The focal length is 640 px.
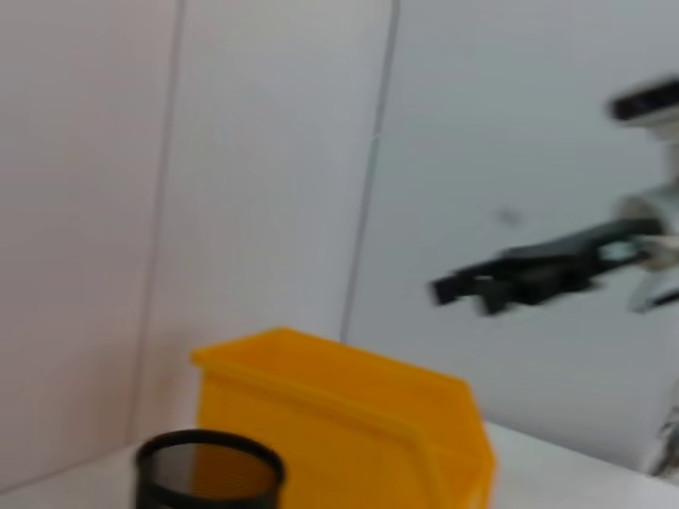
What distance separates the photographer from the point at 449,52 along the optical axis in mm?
856

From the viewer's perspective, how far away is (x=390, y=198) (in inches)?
34.98

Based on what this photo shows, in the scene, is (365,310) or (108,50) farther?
(365,310)

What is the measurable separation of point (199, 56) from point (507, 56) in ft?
1.414

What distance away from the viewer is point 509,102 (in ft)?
2.697

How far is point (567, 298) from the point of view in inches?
31.15

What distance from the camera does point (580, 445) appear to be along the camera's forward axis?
785 millimetres

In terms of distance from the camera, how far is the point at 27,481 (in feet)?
1.597

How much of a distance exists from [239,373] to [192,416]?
8.26 inches

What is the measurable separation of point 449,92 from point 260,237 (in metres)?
0.343

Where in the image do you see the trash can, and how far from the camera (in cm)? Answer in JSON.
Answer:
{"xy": [340, 425], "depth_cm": 44.0}

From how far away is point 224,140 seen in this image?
24.15 inches

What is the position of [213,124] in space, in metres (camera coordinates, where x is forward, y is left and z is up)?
(0.597, 0.110, 0.123)

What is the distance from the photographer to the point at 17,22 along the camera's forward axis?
0.415m

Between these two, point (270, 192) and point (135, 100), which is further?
point (270, 192)

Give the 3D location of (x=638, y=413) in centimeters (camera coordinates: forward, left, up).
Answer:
(75.9, -35.5, -18.1)

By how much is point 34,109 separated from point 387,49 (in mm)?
557

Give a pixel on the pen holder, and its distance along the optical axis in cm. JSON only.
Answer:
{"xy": [207, 471], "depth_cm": 37.9}

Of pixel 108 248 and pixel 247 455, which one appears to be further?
pixel 108 248
